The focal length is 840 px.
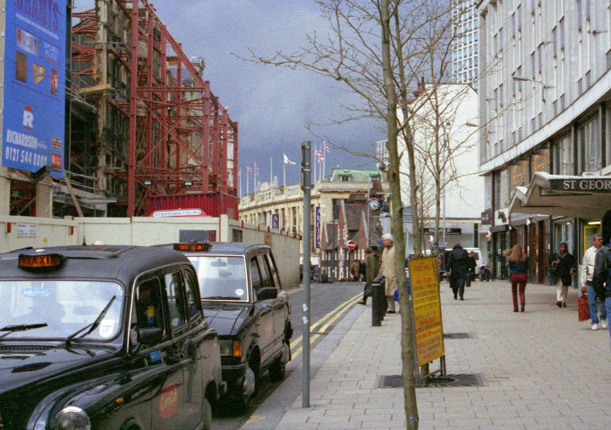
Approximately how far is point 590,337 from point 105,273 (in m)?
11.5

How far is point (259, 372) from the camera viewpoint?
945cm

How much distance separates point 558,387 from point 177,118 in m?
47.6

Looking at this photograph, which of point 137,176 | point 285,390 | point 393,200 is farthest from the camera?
point 137,176

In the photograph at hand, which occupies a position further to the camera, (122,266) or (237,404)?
(237,404)

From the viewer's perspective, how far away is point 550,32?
116ft

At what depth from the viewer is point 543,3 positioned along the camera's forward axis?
121ft

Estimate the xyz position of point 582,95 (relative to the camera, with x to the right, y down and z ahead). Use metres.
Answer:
(9.71, -4.20, 29.44)

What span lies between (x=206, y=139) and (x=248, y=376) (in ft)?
148

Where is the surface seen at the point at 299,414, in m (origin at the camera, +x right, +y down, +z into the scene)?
(-0.06, 1.97, 8.30)

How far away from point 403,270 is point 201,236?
63.4ft

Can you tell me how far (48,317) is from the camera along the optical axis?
5211mm

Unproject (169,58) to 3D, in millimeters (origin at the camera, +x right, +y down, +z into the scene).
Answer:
(-10297, -11855, 63594)

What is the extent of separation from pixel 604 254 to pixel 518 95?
3215 cm

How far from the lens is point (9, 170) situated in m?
31.1

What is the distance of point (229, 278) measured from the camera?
975cm

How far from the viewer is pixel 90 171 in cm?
4550

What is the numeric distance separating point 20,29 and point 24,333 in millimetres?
27933

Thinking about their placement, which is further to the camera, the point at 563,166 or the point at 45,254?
the point at 563,166

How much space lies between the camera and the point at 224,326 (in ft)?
28.4

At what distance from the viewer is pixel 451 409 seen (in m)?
8.26

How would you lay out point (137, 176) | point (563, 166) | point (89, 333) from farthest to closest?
point (137, 176) > point (563, 166) > point (89, 333)

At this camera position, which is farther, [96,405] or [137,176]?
[137,176]
